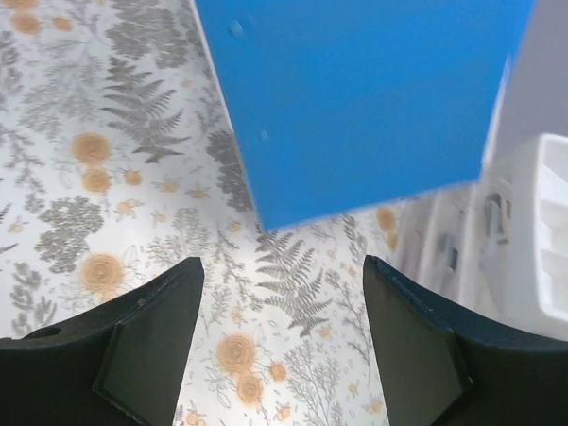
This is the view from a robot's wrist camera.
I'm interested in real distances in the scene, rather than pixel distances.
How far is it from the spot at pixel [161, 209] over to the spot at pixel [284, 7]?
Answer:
approximately 11.1 inches
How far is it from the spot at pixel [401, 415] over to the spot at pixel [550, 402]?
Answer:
approximately 2.4 inches
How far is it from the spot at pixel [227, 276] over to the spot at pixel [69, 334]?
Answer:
approximately 15.0 inches
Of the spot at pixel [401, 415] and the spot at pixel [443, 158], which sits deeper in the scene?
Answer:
the spot at pixel [443, 158]
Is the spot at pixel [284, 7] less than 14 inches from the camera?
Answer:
yes
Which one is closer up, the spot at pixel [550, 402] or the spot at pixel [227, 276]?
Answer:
the spot at pixel [550, 402]
